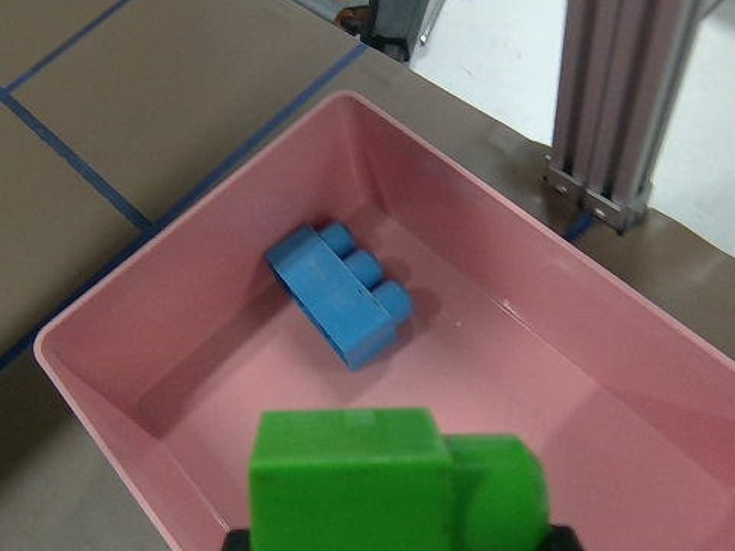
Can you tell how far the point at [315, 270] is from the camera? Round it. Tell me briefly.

The scene depth at the point at [315, 270] is 18 inches.

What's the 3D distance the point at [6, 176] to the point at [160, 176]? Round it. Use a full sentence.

The vector from the point at [6, 176] to the point at [160, 176] has a length of 6 inches.

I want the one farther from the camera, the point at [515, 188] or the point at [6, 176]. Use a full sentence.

Between the point at [515, 188] and the point at [6, 176], the one lying at greater depth is the point at [6, 176].

